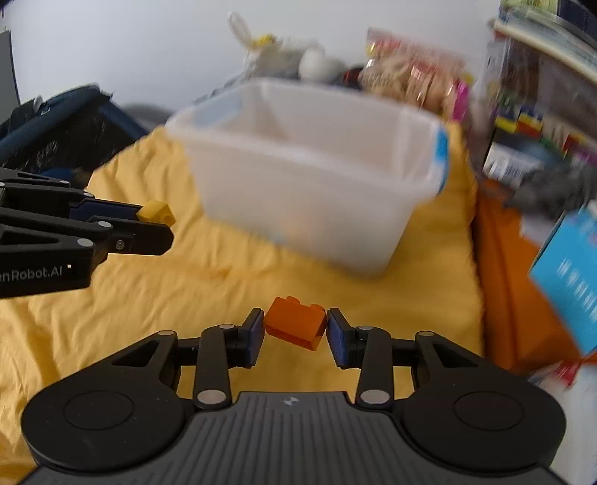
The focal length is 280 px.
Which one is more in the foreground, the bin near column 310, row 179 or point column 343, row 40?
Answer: It's the bin near column 310, row 179.
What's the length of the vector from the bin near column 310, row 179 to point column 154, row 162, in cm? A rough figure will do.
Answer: They're about 33 cm apart.
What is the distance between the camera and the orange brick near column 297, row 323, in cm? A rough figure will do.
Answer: It's roughly 13 cm from the lens.
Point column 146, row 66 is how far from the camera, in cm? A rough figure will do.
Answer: Point column 146, row 66 sits about 73 cm away.
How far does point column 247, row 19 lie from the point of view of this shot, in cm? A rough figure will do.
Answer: Its depth is about 55 cm.
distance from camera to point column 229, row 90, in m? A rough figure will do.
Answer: The camera is 0.31 m from point column 229, row 90.
